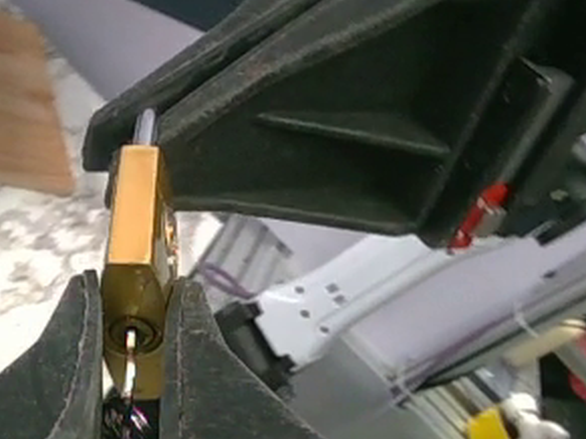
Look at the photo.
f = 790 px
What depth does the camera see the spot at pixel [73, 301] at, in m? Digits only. 0.125
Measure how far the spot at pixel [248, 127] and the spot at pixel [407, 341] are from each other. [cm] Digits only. 83.4
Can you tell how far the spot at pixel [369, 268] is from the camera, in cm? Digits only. 60.6
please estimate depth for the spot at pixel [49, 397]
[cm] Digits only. 8.7
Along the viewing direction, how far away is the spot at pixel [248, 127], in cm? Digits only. 17.2
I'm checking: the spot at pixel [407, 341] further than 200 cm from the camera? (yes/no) no
